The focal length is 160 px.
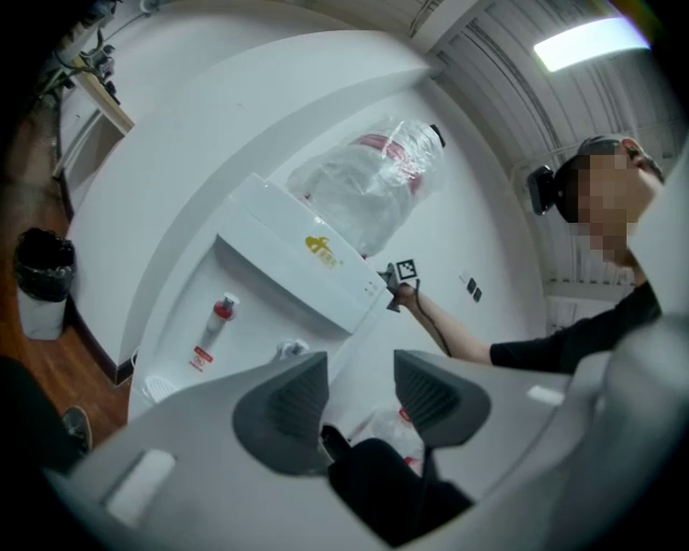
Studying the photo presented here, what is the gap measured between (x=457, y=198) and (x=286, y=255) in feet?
3.830

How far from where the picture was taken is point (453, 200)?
894mm

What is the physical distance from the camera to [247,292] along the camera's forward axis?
215mm

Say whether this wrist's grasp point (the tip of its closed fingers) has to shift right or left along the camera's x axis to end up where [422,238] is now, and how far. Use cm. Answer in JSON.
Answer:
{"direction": "right", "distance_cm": 37.8}

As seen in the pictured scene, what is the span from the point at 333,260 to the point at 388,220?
0.168 meters

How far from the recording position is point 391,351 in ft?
2.493

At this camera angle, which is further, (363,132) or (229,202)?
(363,132)

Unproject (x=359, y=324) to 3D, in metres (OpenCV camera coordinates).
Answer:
(0.015, 0.078, 0.248)

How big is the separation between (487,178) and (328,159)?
1568 mm

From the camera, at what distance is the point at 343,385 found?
0.685 meters

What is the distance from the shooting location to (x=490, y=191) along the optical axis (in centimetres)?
105.4

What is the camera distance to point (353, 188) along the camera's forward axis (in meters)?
0.274

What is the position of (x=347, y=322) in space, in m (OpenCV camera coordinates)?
(-0.003, 0.072, 0.239)

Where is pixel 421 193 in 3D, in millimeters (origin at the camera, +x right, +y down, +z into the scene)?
(177, -201, 356)

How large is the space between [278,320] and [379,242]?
0.255 meters

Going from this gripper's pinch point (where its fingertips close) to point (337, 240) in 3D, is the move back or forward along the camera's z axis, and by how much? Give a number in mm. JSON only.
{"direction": "forward", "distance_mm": 115}

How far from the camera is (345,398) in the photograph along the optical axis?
2.258 feet

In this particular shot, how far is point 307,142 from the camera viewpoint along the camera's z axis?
0.589 meters

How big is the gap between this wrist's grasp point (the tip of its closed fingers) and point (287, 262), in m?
0.145

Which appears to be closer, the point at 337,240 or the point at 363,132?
the point at 337,240

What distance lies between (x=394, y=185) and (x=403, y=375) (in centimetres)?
31.4

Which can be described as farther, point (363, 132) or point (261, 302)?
point (363, 132)

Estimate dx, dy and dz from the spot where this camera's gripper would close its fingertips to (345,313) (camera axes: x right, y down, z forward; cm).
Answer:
(-1.4, 0.5, 12.7)

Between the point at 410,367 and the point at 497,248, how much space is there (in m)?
1.615

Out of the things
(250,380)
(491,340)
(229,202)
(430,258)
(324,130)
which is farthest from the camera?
(491,340)

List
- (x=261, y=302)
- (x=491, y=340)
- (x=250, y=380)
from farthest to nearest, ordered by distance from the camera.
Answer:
(x=491, y=340), (x=261, y=302), (x=250, y=380)

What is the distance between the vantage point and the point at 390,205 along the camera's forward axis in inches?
11.87
